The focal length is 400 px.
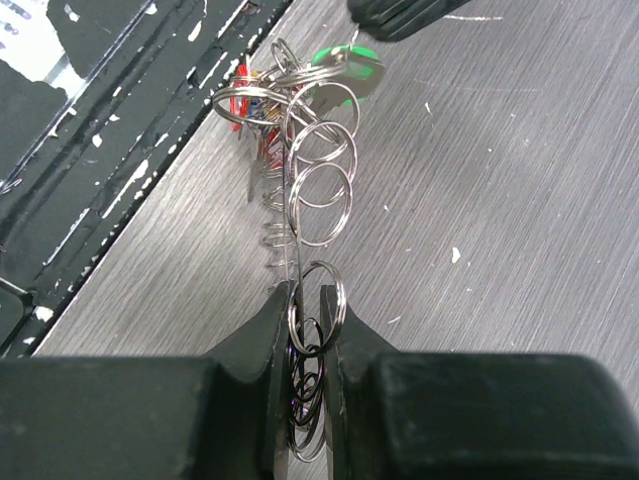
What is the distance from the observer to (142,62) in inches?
9.18

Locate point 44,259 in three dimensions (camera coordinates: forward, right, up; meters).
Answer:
(0.218, -0.154, -0.011)

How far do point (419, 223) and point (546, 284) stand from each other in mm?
118

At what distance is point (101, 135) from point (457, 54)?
247 millimetres

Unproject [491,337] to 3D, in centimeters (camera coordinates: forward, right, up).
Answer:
(29.1, 12.6, -7.1)

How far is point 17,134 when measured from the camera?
0.701ft

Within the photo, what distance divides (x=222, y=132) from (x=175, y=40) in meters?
0.061

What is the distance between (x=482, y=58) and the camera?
0.969 ft

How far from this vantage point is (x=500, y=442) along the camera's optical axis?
0.030 metres

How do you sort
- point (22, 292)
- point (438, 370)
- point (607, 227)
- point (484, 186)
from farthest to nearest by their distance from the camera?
point (607, 227) > point (484, 186) > point (22, 292) > point (438, 370)

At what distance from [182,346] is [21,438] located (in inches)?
8.64

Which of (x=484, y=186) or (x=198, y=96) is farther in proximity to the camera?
(x=484, y=186)

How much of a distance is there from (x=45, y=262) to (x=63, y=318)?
0.109ft

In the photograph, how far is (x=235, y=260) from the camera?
0.245m

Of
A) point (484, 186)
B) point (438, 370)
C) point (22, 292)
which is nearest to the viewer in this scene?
point (438, 370)

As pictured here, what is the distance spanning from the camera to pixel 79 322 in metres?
0.222

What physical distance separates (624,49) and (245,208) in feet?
1.113

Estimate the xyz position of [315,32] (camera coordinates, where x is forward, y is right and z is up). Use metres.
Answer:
(0.262, -0.003, 0.137)

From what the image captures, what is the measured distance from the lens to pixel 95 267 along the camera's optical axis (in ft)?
0.741

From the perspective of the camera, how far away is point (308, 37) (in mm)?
261

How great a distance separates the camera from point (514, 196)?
300 mm

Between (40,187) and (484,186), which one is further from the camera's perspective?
(484,186)

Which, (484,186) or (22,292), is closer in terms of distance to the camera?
(22,292)
